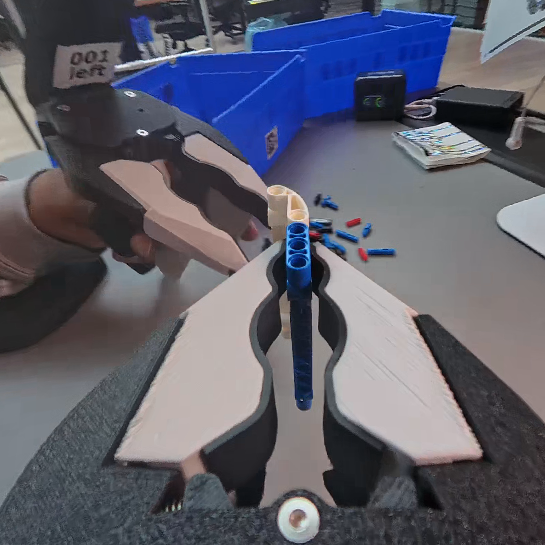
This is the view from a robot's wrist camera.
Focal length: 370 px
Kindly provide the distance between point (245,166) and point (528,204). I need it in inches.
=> 10.9 inches
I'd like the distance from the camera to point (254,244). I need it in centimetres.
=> 35.7 centimetres
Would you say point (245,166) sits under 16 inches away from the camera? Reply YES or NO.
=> YES
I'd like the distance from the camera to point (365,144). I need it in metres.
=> 0.504 metres
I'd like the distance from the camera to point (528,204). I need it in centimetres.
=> 33.5 centimetres
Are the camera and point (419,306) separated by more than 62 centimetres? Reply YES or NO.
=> NO
